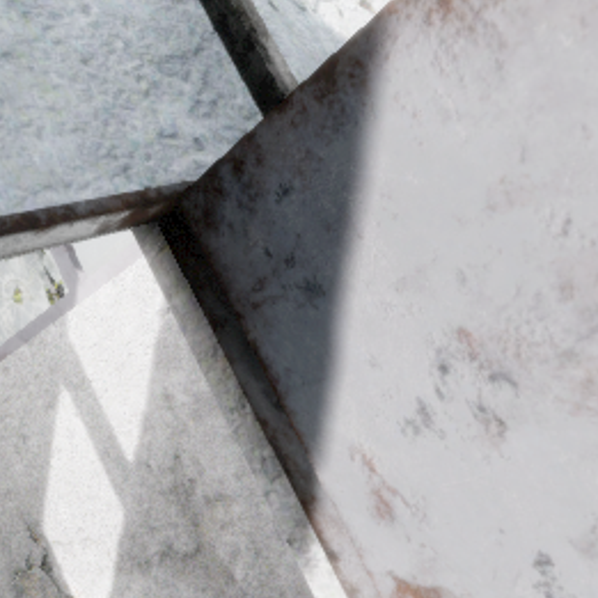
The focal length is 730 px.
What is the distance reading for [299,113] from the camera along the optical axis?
1068 millimetres

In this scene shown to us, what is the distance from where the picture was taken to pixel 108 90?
4.20ft

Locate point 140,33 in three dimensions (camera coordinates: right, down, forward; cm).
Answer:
(-32, -53, 142)

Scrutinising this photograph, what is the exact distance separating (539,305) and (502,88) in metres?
0.25

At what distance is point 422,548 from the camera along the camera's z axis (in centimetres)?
118

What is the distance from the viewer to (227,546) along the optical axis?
4109mm

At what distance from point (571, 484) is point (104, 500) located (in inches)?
162

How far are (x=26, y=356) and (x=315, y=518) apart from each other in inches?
151

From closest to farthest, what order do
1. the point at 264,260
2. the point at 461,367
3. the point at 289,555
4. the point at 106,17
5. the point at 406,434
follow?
1. the point at 461,367
2. the point at 406,434
3. the point at 264,260
4. the point at 106,17
5. the point at 289,555

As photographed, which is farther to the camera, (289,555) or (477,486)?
(289,555)

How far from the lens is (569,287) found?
2.99 feet

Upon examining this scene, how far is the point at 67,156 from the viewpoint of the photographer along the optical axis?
44.7 inches

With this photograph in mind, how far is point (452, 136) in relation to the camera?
94cm

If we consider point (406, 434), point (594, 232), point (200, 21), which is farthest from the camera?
point (200, 21)

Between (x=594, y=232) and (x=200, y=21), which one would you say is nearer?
(x=594, y=232)

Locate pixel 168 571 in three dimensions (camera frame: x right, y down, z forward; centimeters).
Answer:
(-81, 166, 443)

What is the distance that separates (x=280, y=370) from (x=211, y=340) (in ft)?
0.72

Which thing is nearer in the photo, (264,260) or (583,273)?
(583,273)

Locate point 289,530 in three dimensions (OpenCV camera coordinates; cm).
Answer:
(-3, 44, 143)

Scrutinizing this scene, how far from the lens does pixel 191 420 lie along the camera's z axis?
13.2ft

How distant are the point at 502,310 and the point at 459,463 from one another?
243mm

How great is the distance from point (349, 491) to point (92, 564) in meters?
4.18

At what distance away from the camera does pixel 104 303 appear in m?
4.19
